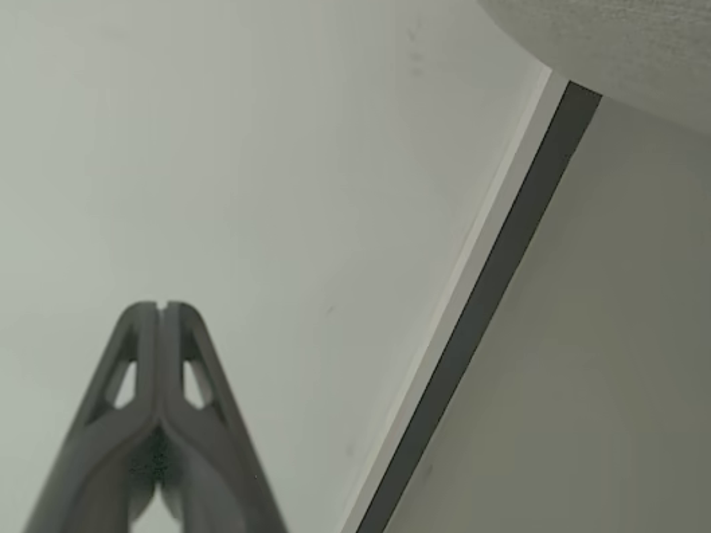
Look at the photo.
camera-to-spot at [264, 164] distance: 0.667 m.
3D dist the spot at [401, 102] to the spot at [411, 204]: 0.113 m.
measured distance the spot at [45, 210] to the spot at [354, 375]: 0.421 m.
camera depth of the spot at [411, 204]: 0.746 m.
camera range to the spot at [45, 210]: 0.610 m.
